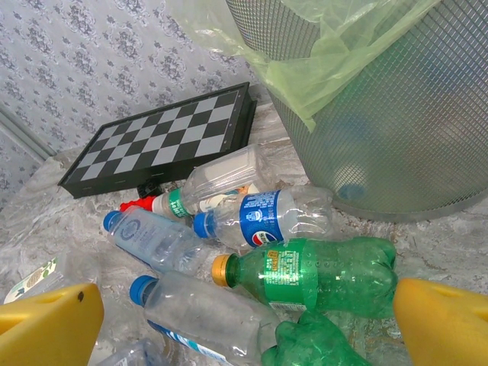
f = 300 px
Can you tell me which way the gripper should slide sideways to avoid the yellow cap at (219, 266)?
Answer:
Right.
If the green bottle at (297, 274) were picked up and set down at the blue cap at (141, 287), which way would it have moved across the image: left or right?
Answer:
Left.
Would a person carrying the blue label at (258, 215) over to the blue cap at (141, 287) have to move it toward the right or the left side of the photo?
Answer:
Left.
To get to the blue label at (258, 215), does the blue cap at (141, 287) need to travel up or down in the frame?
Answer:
Up.
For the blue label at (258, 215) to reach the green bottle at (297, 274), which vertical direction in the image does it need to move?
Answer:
Down.
